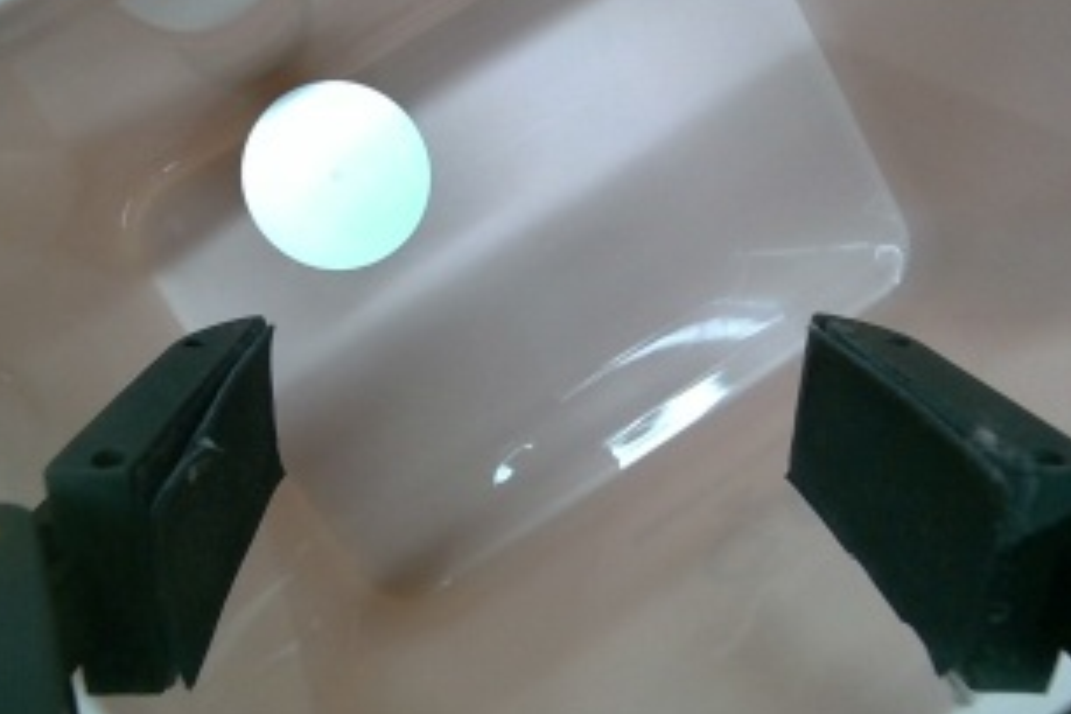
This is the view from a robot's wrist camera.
Input: The box at (x=631, y=330) is staying where it is; to get the round white cap at (x=337, y=173) there, must it go farther from the camera or closer to it?
Output: farther
Input: Tell me whether the round white cap at (x=337, y=173) is left or right of the box at (x=631, y=330) in the image.
Output: left
Input: To drag the box at (x=631, y=330) across to the round white cap at (x=337, y=173), does it go up or down in the image?
Output: up
Input: Does the round white cap at (x=337, y=173) have a width smaller than 70 millimetres? Reply YES or NO.
Output: YES
